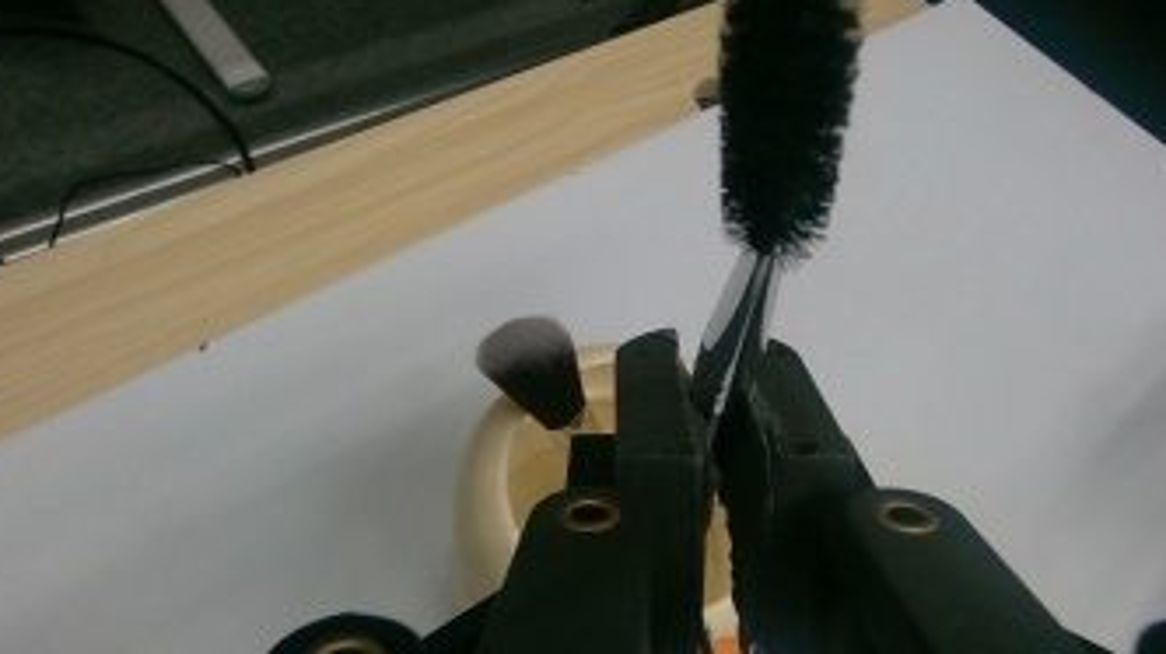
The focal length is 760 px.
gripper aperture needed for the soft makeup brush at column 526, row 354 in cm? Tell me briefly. Around 2.2 cm, I'd say.
